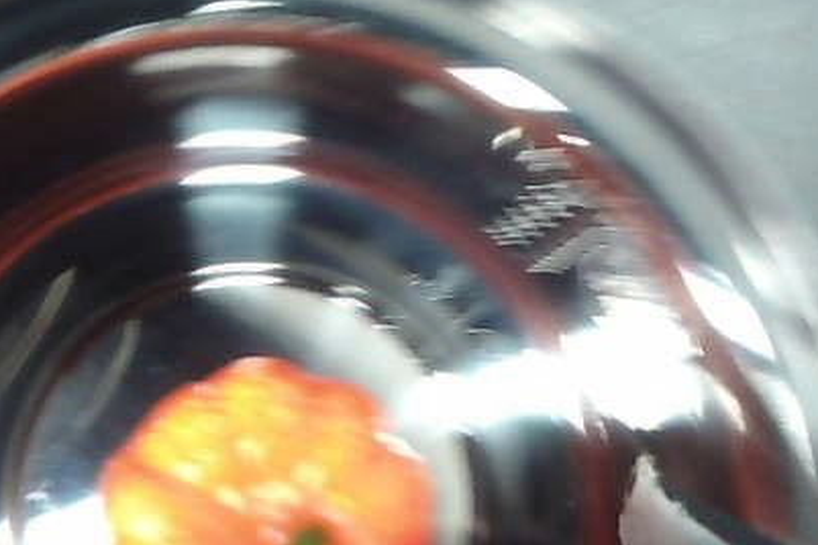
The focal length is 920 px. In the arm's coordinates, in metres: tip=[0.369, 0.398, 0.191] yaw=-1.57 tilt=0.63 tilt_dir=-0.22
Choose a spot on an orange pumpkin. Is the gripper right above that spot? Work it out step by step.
Orange pumpkin: at (274, 533)
Spot straight below the gripper: (257, 506)
Error right in the image: about 0.004 m
Error up in the image: about -0.005 m
Image right, in the arm's axes = (cos(yaw), sin(yaw)) = (cos(-1.57), sin(-1.57)) = (0.001, -1.000)
Image up, in the arm's axes = (-sin(yaw), cos(yaw)) = (1.000, 0.001)
Move = error right * image right + error up * image up = 0.004 * (0.001, -1.000) + (-0.005) * (1.000, 0.001) = (-0.005, -0.004) m
New position = tip + move = (0.369, 0.398) + (-0.005, -0.004) = (0.364, 0.394) m
Distance to move = sqrt((-0.005)^2 + (-0.004)^2) = 0.006 m
Lined up (within 0.02 m)? 0.006 < 0.02, so yes
